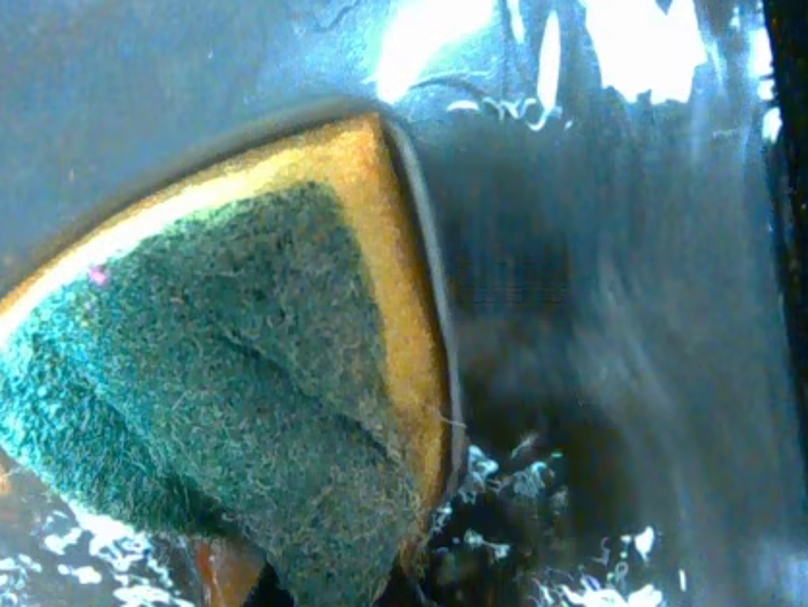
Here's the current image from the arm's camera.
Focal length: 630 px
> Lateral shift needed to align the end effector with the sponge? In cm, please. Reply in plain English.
Compared with the fingertips, the sponge sits off to the side by 1.5 centimeters left.
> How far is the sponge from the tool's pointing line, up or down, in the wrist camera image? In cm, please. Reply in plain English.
Seen from the wrist camera, the sponge sits off the gripper axis vertically, at 3.6 centimeters up.
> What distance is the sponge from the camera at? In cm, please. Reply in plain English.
The scene depth at the sponge is 7.5 centimeters.
